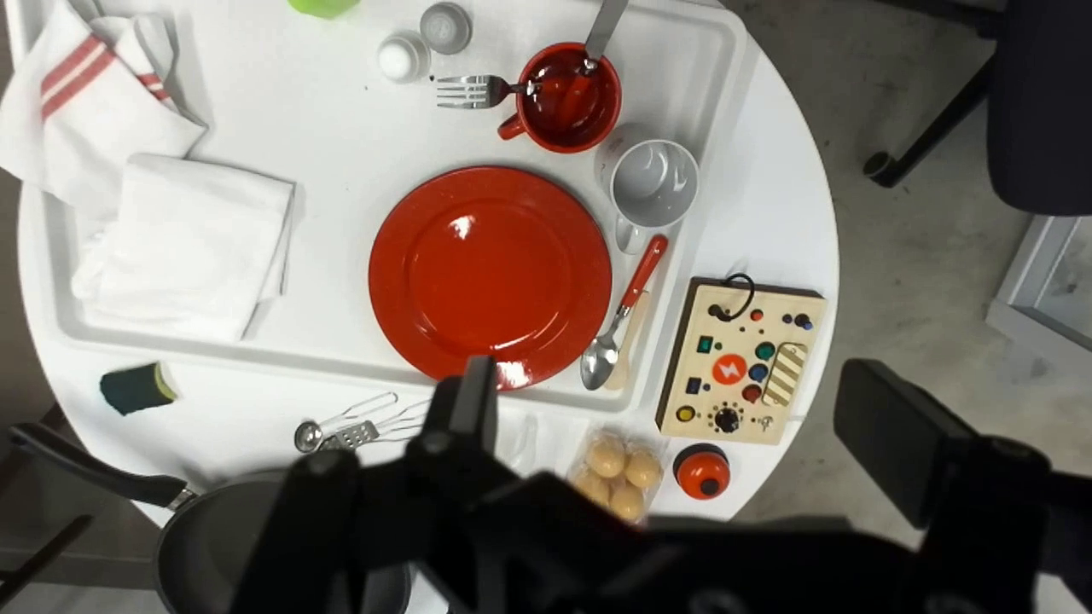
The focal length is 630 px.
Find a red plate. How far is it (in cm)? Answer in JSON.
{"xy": [490, 258], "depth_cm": 66.0}
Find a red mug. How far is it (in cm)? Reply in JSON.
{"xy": [566, 116], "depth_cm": 57.7}
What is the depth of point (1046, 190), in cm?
92.9
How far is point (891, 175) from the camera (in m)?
1.310
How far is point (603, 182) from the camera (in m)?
0.587
